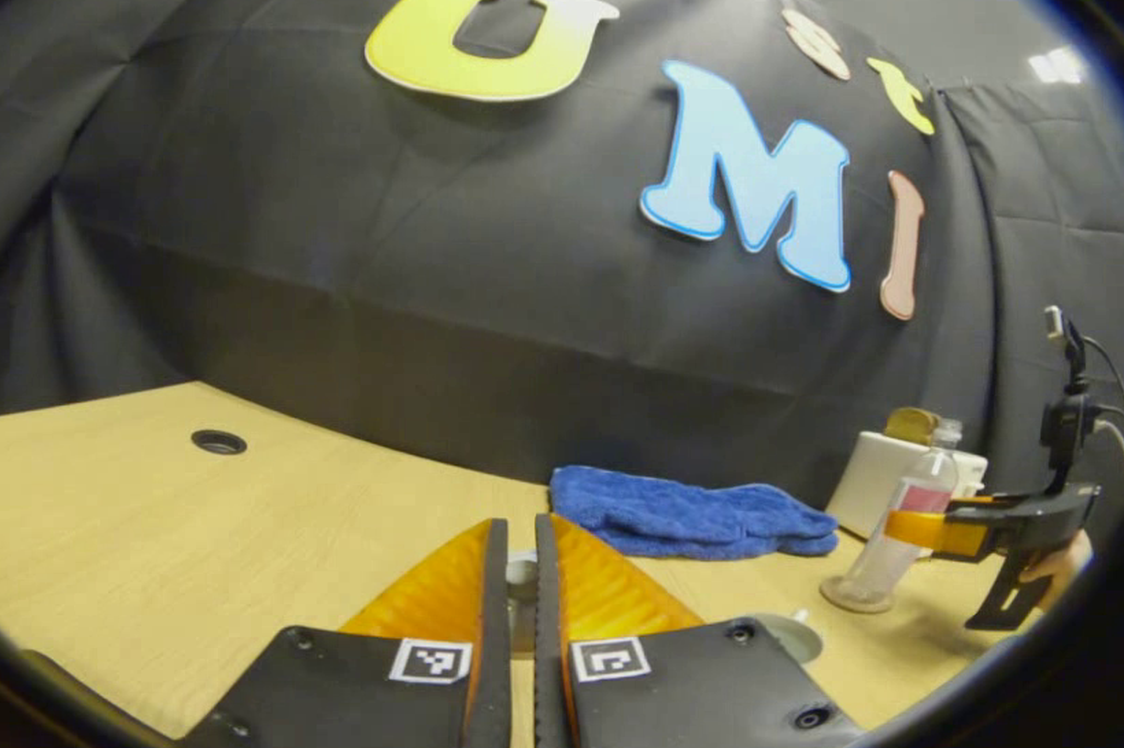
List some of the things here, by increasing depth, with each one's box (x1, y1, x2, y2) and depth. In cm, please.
- blue towel: [550, 466, 838, 560], 37.3 cm
- blue letter: [640, 60, 850, 292], 52.8 cm

